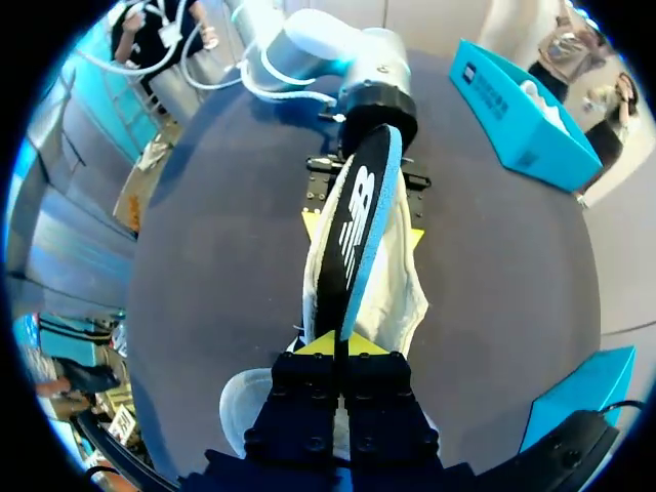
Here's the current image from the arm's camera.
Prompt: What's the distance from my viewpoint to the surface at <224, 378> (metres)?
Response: 0.191

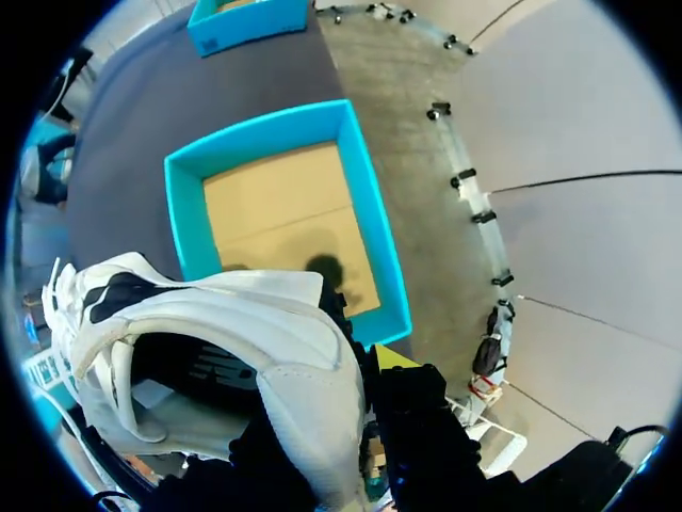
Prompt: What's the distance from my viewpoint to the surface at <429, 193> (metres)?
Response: 1.304

